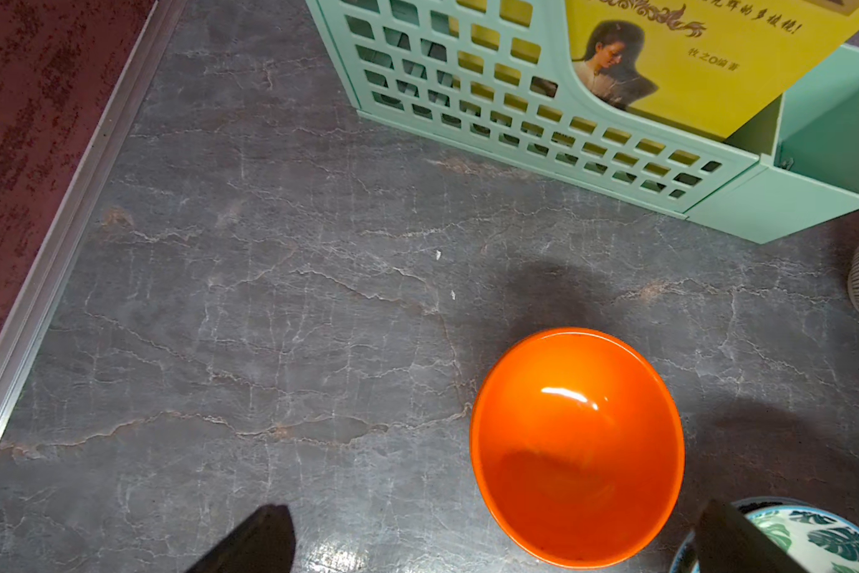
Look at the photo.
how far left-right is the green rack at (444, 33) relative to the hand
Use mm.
left 24 mm

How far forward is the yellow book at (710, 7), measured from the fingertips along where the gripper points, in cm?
around 14.0 cm

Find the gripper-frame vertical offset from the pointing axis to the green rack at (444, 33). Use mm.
up 98 mm

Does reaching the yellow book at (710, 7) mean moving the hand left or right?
right

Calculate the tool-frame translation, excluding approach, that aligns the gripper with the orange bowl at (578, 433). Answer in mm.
right 53 mm, down 107 mm

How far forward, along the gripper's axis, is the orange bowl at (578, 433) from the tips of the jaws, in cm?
around 13.1 cm

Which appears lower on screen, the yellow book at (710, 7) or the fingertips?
the fingertips

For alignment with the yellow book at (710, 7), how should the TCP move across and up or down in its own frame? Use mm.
right 90 mm, up 105 mm

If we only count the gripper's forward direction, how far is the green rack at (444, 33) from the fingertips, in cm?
around 17.8 cm

